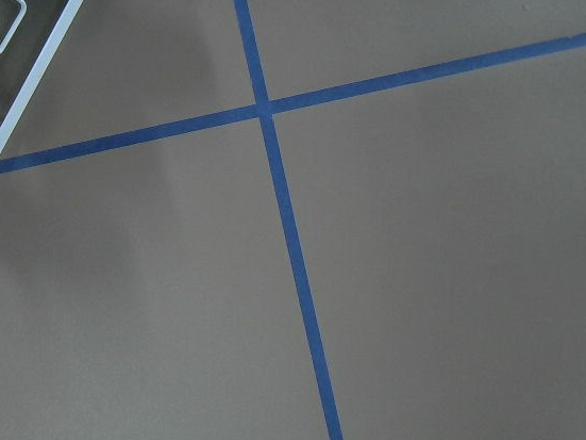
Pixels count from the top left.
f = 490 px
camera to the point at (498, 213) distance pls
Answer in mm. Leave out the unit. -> 365
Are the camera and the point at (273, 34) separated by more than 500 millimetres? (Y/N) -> N
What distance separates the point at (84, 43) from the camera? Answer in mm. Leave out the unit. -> 360
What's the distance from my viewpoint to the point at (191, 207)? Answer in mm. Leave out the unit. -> 363
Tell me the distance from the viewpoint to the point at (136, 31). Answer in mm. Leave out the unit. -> 360
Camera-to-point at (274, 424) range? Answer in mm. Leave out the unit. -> 367
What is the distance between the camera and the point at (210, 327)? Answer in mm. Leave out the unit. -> 365
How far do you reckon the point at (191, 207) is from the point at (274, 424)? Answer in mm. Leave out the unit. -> 172
